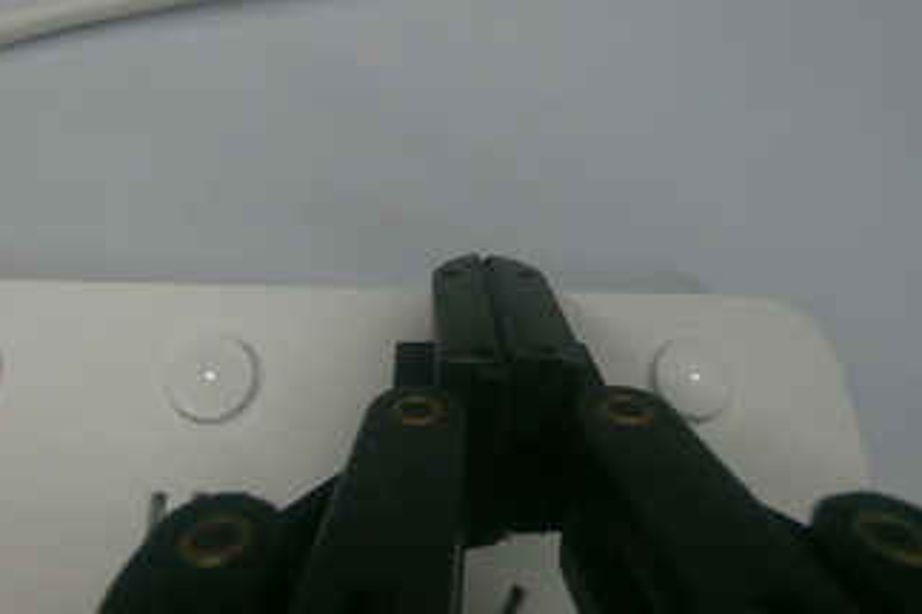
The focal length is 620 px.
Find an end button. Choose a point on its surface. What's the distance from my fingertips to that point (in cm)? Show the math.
Where the fingertips would meet: at (462, 307), depth ≈ 11.2 cm
End button: at (689, 369), depth ≈ 11.3 cm
Ahead = object depth − fingertip depth = 11.3 − 11.2 = 0.1 cm
Right of the fingertips ≈ 4.2 cm
Down from the fingertips ≈ 1.2 cm
Total distance = √(ahead² + right² + down²) = √(0.1² + 4.2² + 1.2²) = 4.4 cm
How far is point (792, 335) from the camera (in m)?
0.119
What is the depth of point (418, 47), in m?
0.174
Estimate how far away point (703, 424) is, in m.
0.112
